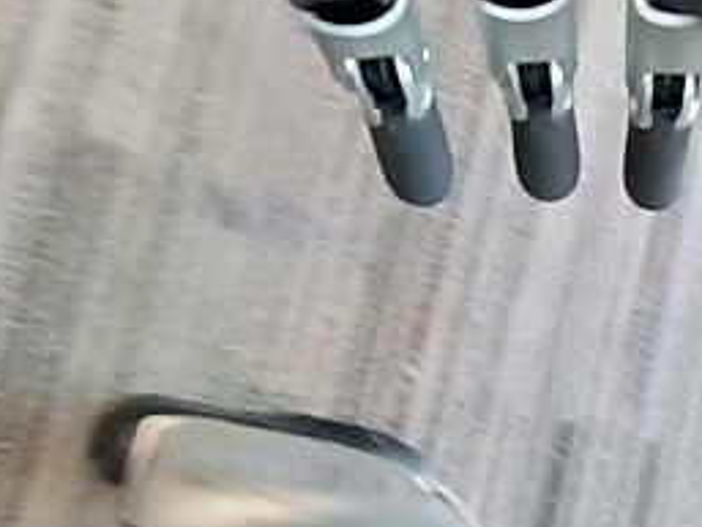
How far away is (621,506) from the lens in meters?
0.65

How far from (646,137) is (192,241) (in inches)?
18.37

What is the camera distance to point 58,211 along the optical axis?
60.3 centimetres

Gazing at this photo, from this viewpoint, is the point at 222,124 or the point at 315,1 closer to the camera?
the point at 315,1

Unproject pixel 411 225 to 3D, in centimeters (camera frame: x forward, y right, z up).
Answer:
(62.6, 4.5, 2.8)

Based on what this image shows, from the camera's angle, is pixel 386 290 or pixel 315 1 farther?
pixel 386 290

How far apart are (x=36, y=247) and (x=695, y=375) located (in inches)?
19.63

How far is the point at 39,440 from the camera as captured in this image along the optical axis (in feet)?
1.96

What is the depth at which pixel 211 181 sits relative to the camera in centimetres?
61.0

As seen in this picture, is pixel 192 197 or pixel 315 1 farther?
pixel 192 197

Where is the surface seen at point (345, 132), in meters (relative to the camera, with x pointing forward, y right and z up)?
(0.619, -0.001, 0.093)

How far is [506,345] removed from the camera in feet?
2.10

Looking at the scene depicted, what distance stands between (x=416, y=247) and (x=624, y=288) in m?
0.18

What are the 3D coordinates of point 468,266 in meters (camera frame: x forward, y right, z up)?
(0.635, 0.089, -0.002)

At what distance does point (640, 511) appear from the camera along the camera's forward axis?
2.149 ft

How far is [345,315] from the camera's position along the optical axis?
2.031ft

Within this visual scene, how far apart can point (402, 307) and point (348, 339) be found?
4.6 centimetres

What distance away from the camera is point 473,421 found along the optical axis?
63.4 cm

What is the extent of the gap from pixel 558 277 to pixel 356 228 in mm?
164

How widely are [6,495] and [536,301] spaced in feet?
1.24

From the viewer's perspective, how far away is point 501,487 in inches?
25.08
